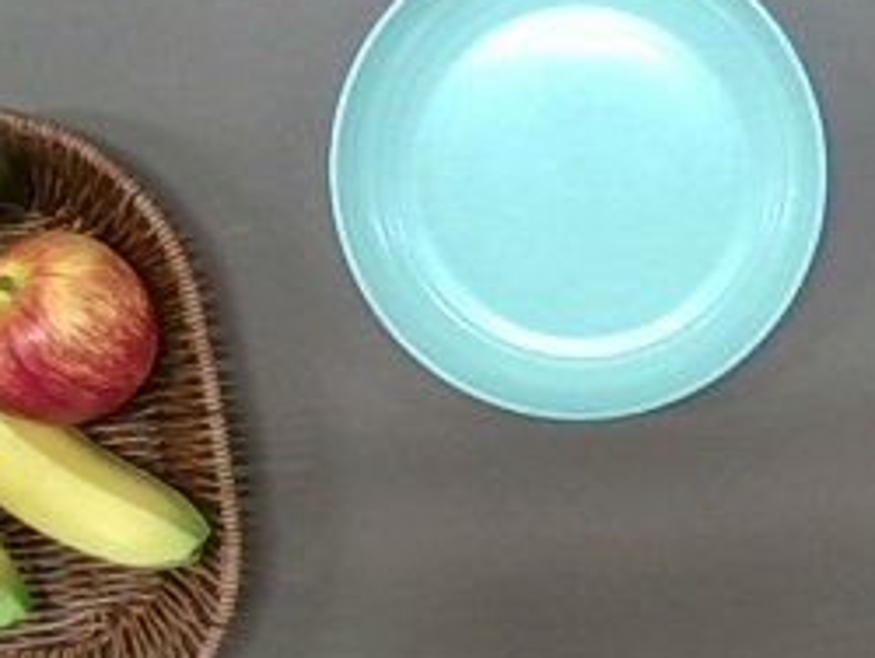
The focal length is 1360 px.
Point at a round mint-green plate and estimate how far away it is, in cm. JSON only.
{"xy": [579, 134], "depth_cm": 55.9}
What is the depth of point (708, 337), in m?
0.554
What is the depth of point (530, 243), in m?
0.564
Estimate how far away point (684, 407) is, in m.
0.573
